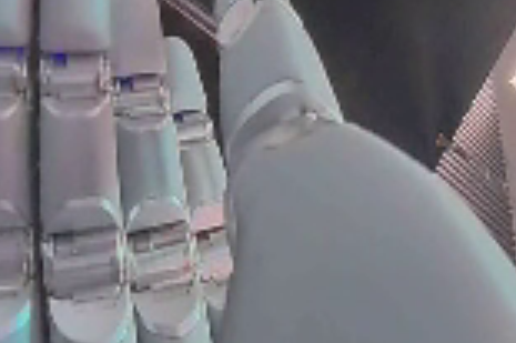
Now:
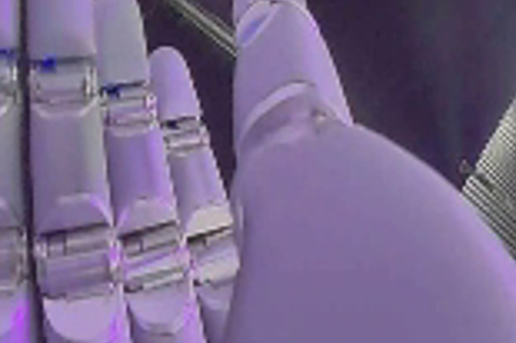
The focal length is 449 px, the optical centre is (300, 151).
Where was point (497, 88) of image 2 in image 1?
[475, 59]
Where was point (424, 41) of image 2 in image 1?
[399, 15]
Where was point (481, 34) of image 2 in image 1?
[456, 7]
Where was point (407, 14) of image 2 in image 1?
out of view
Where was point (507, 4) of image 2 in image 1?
out of view
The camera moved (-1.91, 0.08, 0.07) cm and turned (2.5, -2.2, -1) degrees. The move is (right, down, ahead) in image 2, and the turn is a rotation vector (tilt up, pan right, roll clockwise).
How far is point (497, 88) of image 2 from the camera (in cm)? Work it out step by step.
Match in image 1: (475, 59)
Lens distortion: too large to triangulate
Depth by eye ≈ 133.1 cm
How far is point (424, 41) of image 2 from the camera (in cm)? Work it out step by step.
Match in image 1: (399, 15)
Lens distortion: too large to triangulate
Depth by eye ≈ 123.4 cm
